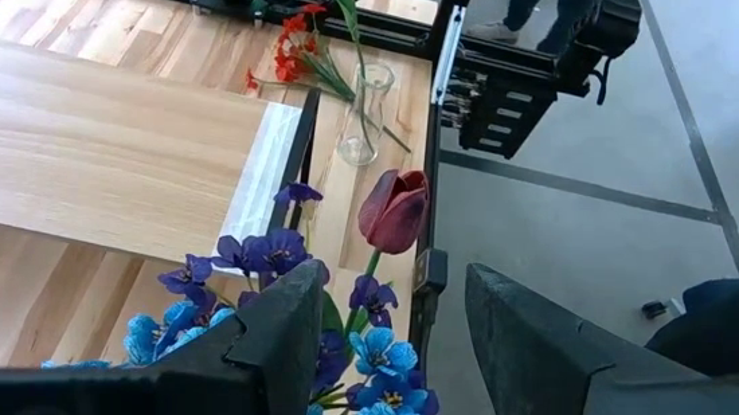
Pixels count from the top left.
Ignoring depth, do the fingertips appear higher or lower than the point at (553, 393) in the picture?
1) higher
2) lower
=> 1
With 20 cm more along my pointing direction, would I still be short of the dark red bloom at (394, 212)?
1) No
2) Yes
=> 1
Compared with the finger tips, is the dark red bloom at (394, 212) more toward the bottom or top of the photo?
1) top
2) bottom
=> 1
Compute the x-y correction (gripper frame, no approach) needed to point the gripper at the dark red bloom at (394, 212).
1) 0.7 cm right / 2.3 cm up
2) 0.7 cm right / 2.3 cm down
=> 2
